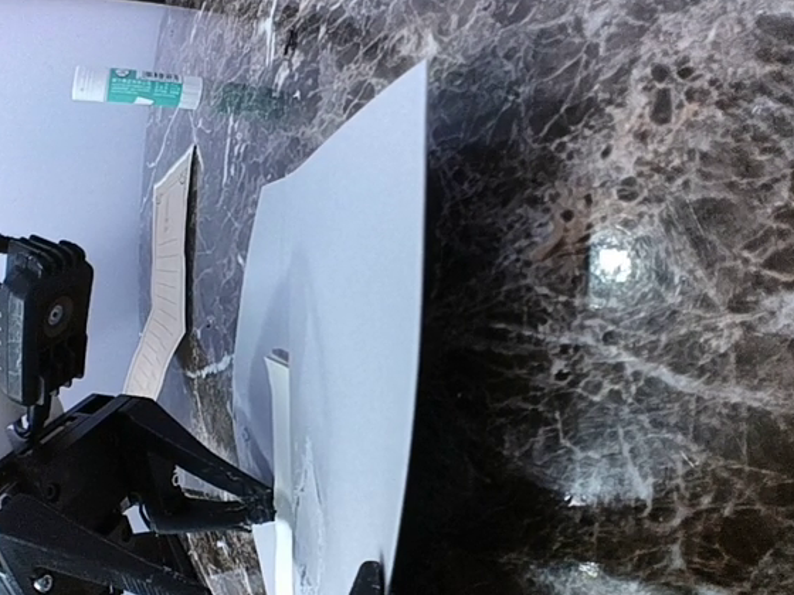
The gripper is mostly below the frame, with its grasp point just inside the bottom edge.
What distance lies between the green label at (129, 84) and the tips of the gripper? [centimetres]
Distance is 31.4 centimetres.
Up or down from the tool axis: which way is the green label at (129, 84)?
Go up.
